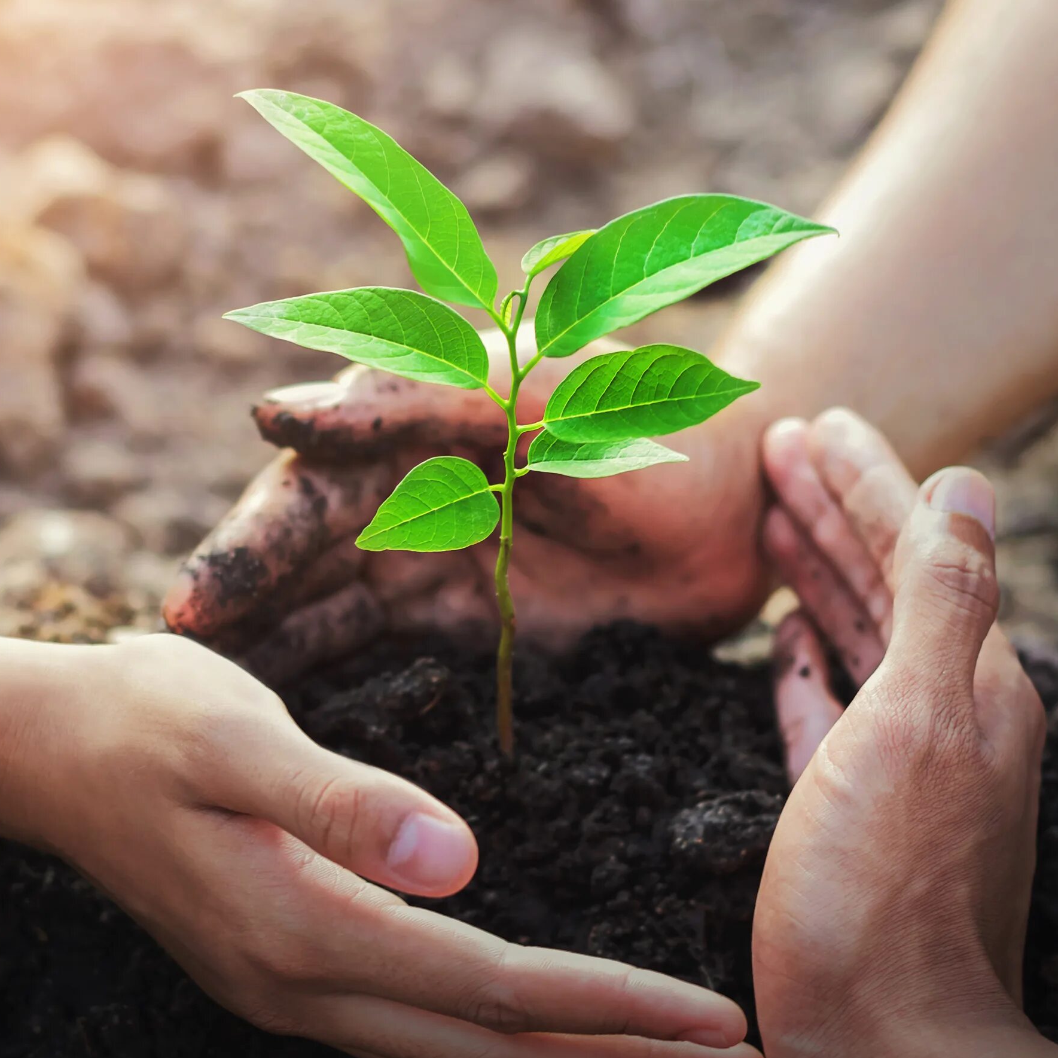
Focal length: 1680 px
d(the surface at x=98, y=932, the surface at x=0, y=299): 11.2 in
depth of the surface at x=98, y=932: 14.3 in
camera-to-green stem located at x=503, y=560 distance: 12.8 in
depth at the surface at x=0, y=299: 22.9 in
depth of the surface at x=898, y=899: 12.2 in
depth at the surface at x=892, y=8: 27.9 in
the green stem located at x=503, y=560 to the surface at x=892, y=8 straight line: 19.2 in
